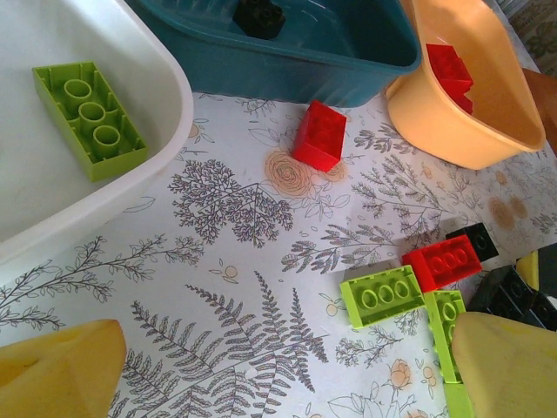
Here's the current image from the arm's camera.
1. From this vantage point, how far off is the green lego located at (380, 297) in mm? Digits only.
234
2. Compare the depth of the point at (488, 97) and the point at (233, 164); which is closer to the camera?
point at (233, 164)
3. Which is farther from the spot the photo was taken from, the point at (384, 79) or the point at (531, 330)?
point at (384, 79)
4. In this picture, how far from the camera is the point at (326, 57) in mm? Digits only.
225
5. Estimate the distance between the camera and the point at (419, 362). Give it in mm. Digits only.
241
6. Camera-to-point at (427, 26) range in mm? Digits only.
451
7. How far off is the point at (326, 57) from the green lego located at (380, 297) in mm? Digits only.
166
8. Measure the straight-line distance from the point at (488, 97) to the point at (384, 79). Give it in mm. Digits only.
218
